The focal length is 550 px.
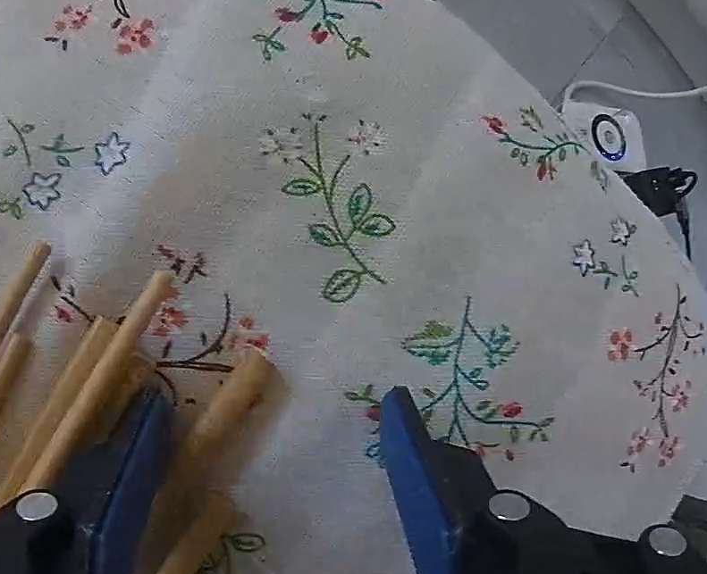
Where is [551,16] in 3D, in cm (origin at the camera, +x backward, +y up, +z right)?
(-48.7, 26.9, 20.9)

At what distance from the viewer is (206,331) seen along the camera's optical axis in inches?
4.72

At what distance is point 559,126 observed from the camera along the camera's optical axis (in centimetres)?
15.3

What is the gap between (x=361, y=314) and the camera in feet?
0.43

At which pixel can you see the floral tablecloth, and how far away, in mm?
[120,60], 116 mm

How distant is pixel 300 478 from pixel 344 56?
0.10 meters

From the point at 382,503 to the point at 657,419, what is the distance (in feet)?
0.31

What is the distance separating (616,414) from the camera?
150 mm

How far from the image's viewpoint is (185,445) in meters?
0.12

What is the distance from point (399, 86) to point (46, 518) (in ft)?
0.41

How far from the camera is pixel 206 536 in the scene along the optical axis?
4.53 inches

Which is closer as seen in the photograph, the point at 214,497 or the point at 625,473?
the point at 214,497

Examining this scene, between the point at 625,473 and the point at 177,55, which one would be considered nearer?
the point at 177,55

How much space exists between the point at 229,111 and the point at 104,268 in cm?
4.7

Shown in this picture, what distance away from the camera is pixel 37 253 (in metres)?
0.11

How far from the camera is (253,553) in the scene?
0.12m

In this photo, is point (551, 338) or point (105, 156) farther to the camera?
point (551, 338)

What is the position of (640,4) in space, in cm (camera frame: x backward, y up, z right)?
(-50.8, 31.2, 33.9)
